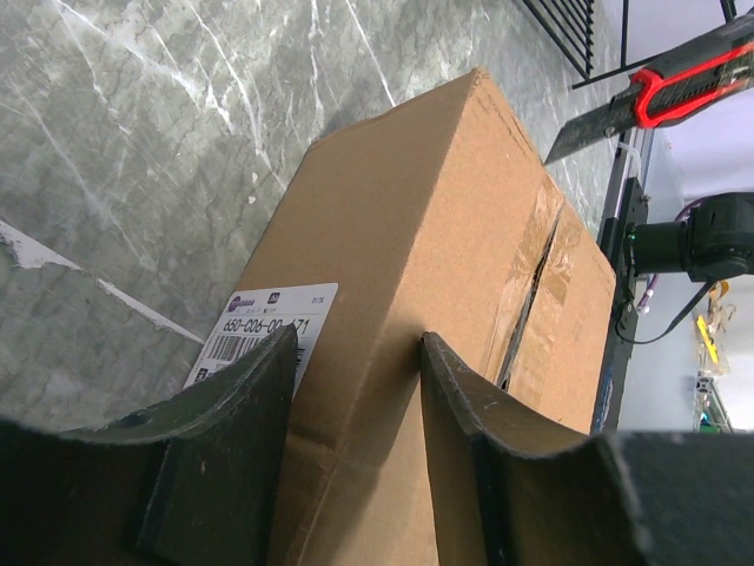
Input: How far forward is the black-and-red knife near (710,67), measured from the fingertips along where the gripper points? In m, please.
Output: Still 0.121 m.
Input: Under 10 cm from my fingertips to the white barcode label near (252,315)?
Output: yes
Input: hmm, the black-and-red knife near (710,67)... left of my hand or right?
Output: Going by the photo, right.
